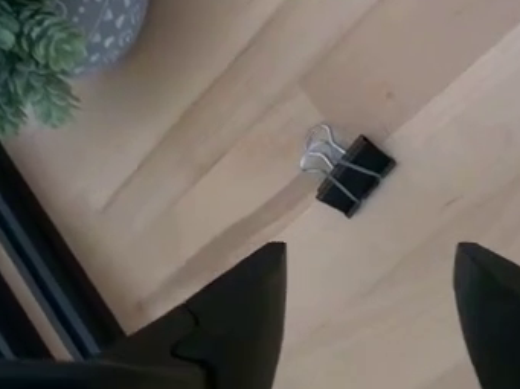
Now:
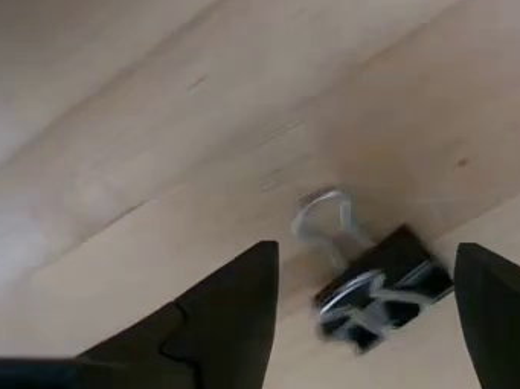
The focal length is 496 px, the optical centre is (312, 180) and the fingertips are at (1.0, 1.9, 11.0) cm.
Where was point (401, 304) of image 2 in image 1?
[368, 178]
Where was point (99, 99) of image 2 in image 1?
[201, 101]
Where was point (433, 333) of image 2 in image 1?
[393, 200]
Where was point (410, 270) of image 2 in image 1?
[370, 159]
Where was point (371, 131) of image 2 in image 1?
[336, 88]
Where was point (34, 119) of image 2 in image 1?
[169, 119]
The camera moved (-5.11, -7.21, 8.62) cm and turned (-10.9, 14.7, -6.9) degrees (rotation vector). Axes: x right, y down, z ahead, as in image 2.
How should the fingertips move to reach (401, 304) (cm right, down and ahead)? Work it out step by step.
Same point in image 1: (368, 178)
Lens distortion: small
Corrected for the turn = (368, 178) rotated by (10.9, -14.7, 6.9) degrees = (245, 81)
Parallax in y = 81 - 304 = -223 px
Pixels from centre = 81 - 180 = -99 px
Depth = (focal length × move down - pixels from centre × move ahead) / parallax = (496 × (-7.21) - (-99) × 8.62) / (-223) = (-3576.16 - (-853.38)) / (-223) = -2722.78 / (-223) = 12.2 cm
Right of the camera = (x - centre x) × depth / focal length = (401 - 312) × 12.2 / 496 = 2.2 cm
Down from the camera = (y - centre y) × depth / focal length = (304 - 180) × 12.2 / 496 = 3.0 cm
From the fingertips = (right, down, depth) - fingertips = (2.2, 3.0, 12.2) - (1.0, 1.9, 11.0) = (1.2, 1.1, 1.2) cm
Between the fingers? maybe
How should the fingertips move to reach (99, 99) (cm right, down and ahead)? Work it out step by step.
Same point in image 1: (201, 101)
Lens distortion: small
Corrected for the turn = (201, 101) rotated by (10.9, -14.7, 6.9) degrees = (64, -37)
Parallax in y = -37 - 99 = -136 px
Pixels from centre = -37 - 180 = -217 px
Depth = (focal length × move down - pixels from centre × move ahead) / parallax = (496 × (-7.21) - (-217) × 8.62) / (-136) = (-3576.16 - (-1870.54)) / (-136) = -1705.62 / (-136) = 12.5 cm
Right of the camera = (x - centre x) × depth / focal length = (99 - 312) × 12.5 / 496 = -5.4 cm
Down from the camera = (y - centre y) × depth / focal length = (99 - 180) × 12.5 / 496 = -2.0 cm
From the fingertips = (right, down, depth) - fingertips = (-5.4, -2.0, 12.5) - (1.0, 1.9, 11.0) = (-6.4, -3.9, 1.5) cm
Between the fingers? no
